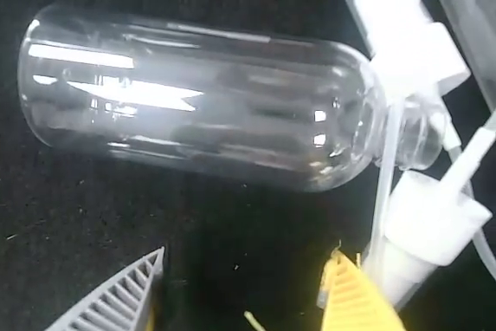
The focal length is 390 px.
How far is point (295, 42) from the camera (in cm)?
11.0
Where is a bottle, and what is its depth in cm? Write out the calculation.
Pixel: (280, 112)
Edge pixels: (18, 76), (384, 125)
Size in pixels = sqrt((384 - 18)**2 + (125 - 76)**2) = 369 px
Physical size ~ 10.3 cm
Depth = focal length * physical size / size in pixels = 390 * 10.3 / 369 = 10.9 cm
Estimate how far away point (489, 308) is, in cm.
12.1
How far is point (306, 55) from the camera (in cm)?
10.7
